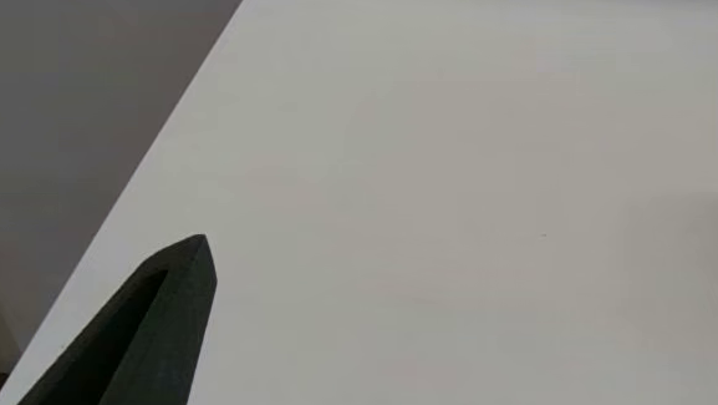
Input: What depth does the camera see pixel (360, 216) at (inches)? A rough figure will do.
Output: Around 18 inches.
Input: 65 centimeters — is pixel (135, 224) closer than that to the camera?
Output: Yes.
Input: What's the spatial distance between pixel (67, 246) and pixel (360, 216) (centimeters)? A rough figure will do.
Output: Around 63 centimeters, point to point.
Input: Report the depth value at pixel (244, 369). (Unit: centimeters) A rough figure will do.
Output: I'd estimate 37 centimeters.
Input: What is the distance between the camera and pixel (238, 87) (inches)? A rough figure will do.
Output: Somewhere near 23 inches.
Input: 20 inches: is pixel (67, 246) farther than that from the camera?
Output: Yes.
